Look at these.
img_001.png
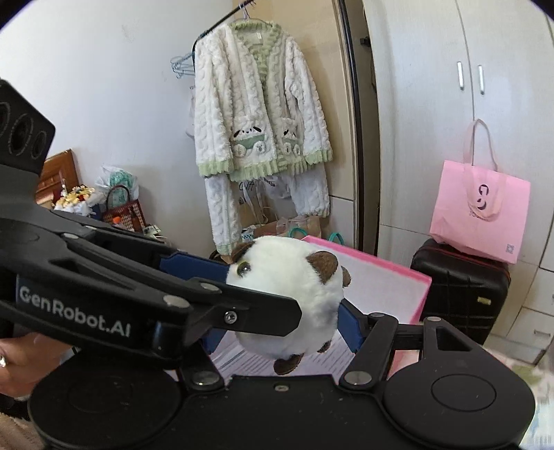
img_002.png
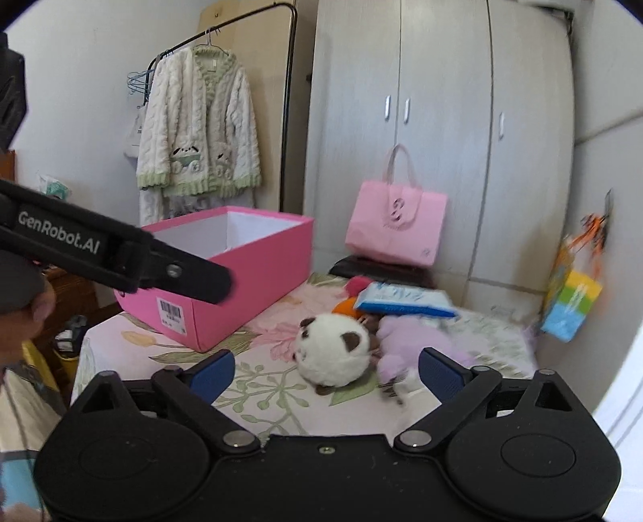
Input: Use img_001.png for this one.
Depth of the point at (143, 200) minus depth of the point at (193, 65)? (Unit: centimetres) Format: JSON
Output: {"estimate_cm": 28.6}
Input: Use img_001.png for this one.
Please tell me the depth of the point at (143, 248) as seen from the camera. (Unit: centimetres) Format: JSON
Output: {"estimate_cm": 14.4}
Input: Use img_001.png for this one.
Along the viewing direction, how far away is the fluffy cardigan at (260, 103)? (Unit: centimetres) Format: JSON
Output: {"estimate_cm": 83.4}
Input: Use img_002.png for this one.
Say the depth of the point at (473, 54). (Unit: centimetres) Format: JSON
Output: {"estimate_cm": 74.8}
